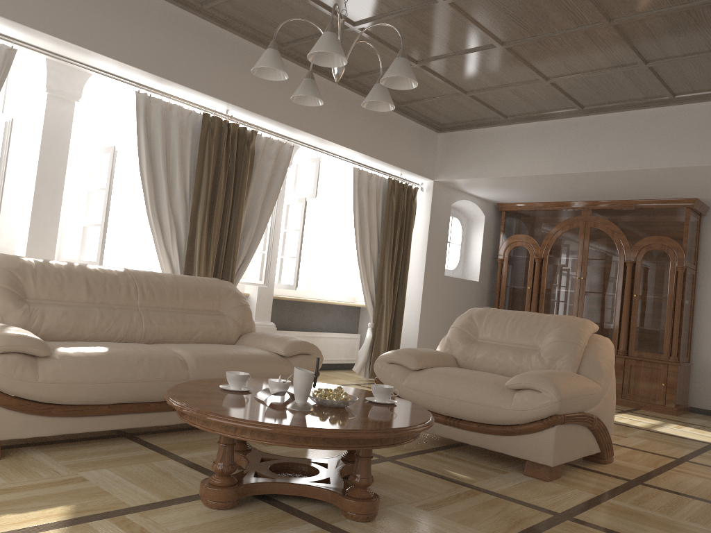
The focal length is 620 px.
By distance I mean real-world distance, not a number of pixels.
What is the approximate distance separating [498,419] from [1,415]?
248 centimetres

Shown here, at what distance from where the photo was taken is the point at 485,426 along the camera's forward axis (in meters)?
3.54

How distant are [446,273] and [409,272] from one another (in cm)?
80

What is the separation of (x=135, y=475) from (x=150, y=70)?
2.93 m

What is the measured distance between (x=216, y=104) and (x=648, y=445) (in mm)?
4264

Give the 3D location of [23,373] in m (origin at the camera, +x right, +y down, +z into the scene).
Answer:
(-1.45, 0.47, 2.69)

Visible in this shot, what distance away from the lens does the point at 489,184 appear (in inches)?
273

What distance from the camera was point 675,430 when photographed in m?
5.45

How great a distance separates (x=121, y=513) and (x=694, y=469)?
138 inches

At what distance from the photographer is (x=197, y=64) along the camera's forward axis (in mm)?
4676

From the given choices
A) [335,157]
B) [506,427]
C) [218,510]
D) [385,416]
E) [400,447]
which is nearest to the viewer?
[218,510]

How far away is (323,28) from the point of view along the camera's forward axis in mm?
4737

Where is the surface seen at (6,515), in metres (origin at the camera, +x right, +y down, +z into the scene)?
(-1.19, 0.85, 2.09)

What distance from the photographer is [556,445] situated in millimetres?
3292

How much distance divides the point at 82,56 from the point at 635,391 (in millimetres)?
6181

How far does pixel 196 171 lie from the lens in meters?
4.84

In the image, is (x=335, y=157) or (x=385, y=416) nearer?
(x=385, y=416)

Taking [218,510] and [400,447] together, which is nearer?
[218,510]

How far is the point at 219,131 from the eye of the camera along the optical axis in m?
4.99

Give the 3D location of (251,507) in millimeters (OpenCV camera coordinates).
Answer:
(-407, 947, 2416)

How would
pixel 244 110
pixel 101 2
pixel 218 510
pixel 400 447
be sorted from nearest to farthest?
pixel 218 510 → pixel 400 447 → pixel 101 2 → pixel 244 110

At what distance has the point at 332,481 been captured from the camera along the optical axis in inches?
102

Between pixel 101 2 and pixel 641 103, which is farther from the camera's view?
pixel 641 103
